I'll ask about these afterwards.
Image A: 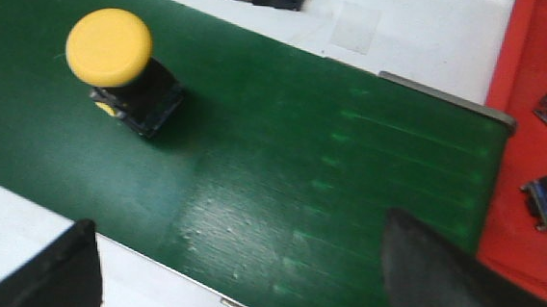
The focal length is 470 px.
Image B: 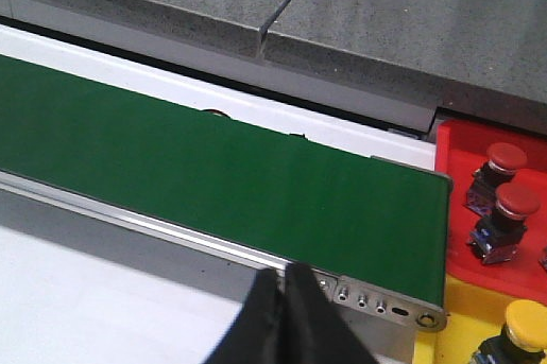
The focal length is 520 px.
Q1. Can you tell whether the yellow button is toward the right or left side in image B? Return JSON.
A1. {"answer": "right"}

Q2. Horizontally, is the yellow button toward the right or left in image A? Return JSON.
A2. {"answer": "left"}

